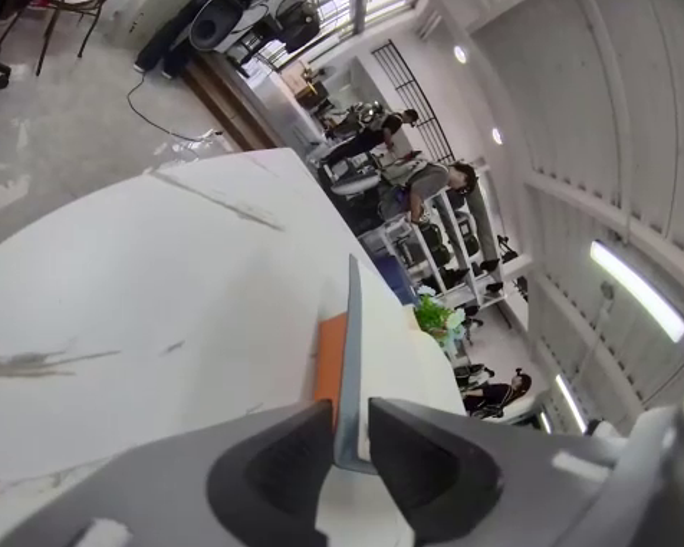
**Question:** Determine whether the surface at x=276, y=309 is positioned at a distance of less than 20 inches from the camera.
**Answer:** Yes.

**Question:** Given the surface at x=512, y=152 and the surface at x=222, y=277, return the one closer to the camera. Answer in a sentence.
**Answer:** Depth-wise, of the surface at x=512, y=152 and the surface at x=222, y=277, the nearer is the surface at x=222, y=277.

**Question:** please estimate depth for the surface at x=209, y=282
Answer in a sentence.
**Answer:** Measured from the camera, the surface at x=209, y=282 is 6.0 inches away.

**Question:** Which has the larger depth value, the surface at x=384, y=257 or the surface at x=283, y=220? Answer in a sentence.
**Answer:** Comparing the surface at x=283, y=220 and the surface at x=384, y=257, the more distant object is the surface at x=384, y=257.

